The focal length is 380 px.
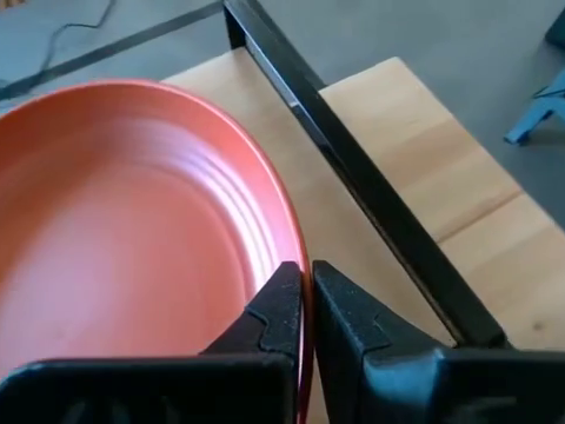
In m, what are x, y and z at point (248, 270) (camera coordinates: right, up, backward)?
(-0.012, -0.020, -0.133)

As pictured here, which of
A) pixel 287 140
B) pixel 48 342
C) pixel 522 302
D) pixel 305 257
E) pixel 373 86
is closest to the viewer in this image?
pixel 305 257

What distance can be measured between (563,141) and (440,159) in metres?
1.29

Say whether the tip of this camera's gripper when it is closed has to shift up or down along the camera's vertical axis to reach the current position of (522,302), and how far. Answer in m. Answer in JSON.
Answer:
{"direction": "down", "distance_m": 0.053}

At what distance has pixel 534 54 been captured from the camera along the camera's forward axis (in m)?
1.53

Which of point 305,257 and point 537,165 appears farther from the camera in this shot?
point 537,165

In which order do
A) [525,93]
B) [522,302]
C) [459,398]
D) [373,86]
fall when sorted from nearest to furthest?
[459,398]
[522,302]
[373,86]
[525,93]

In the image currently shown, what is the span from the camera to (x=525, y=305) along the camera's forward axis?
0.31 meters

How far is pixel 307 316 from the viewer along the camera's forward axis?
94mm

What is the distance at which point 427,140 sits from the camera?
0.38m

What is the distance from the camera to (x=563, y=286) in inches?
12.56

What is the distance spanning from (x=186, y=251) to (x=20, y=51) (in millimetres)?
2040

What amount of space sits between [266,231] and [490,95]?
1598 mm

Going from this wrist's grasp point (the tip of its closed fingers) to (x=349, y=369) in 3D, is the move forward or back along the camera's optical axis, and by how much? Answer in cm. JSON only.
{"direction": "back", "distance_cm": 4.0}

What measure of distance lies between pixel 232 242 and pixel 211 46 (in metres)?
1.72

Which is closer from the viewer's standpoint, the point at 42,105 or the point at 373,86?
the point at 42,105

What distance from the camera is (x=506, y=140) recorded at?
136.0cm

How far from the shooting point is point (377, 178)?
0.16m

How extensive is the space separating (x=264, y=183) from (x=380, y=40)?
170.5 cm

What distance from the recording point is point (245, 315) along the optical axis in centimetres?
7.2

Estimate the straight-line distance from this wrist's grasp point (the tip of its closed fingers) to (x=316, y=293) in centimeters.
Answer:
2.0

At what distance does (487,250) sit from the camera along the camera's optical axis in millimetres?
331

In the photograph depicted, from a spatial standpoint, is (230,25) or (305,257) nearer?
(305,257)

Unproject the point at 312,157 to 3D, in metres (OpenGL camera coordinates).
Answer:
(0.015, 0.028, -0.200)

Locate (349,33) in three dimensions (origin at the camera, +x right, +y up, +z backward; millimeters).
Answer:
(282, 763, -1644)

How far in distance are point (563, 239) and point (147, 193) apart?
1.153 feet

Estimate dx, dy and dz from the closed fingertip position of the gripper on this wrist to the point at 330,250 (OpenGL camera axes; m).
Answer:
(0.015, 0.001, -0.069)
